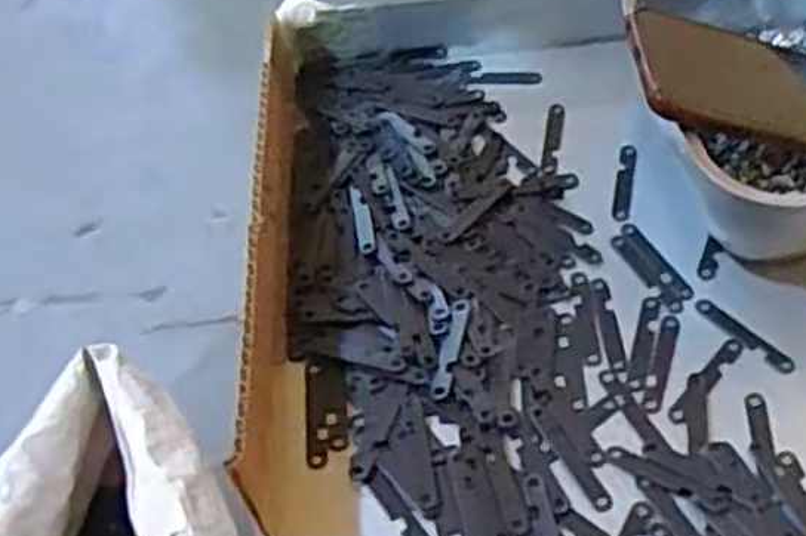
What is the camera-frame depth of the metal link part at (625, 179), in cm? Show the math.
Edge pixels: (629, 145), (619, 222)
Physical size across the view ≈ 4.0 cm
Apparent size = √((629 − 619)² + (222 − 145)²) = 78 px
Focal length ≈ 1050 px
Depth = focal length × physical size / apparent size = 1050 × 4.0 / 78 = 53.8 cm
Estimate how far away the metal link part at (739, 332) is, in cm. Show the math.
Edge pixels: (696, 302), (793, 372)
Physical size across the view ≈ 5.4 cm
Apparent size = √((793 − 696)² + (372 − 302)²) = 120 px
Depth = focal length × physical size / apparent size = 1050 × 5.4 / 120 = 47.2 cm
